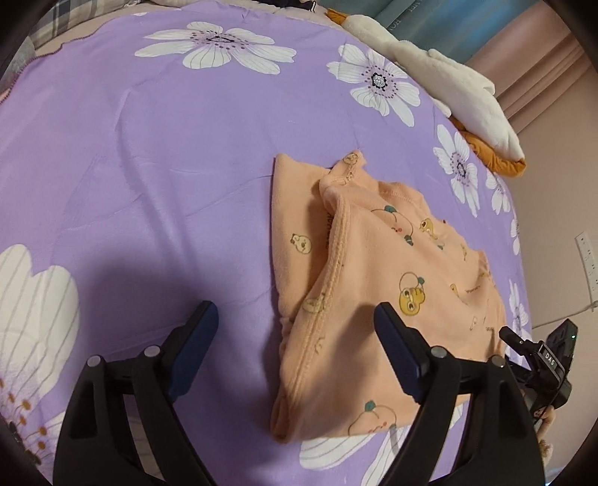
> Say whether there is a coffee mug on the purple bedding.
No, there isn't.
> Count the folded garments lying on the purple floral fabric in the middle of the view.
There is one folded garment.
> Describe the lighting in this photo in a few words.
Indoor lighting, with soft shadows.
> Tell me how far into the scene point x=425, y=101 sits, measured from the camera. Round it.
42 cm
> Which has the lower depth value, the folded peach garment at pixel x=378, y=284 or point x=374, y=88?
the folded peach garment at pixel x=378, y=284
